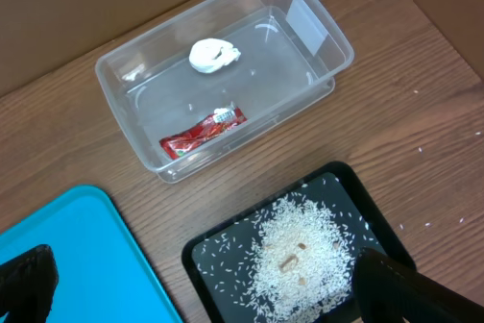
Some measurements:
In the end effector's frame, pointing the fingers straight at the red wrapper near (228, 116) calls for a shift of 37 mm right and 88 mm down.
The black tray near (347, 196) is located 431 mm from the end effector's fingertips.
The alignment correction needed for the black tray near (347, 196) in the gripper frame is 214 mm right and 188 mm down.
